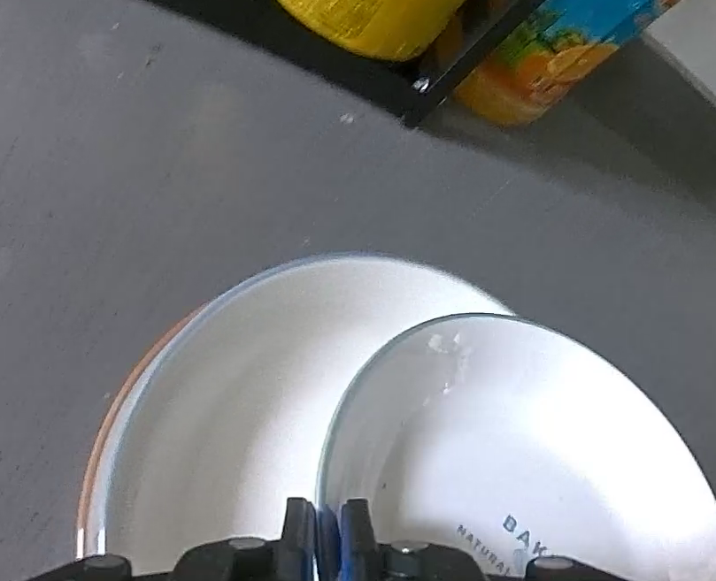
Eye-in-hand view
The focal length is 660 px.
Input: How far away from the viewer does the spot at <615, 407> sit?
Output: Approximately 20.7 cm.
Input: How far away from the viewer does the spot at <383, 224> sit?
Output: Approximately 30.7 cm.
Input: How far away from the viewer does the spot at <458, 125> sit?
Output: Approximately 36.8 cm.
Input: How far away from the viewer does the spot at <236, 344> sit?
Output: Approximately 20.5 cm.
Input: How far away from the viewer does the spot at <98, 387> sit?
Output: Approximately 21.0 cm.
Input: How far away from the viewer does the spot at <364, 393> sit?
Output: Approximately 17.2 cm.
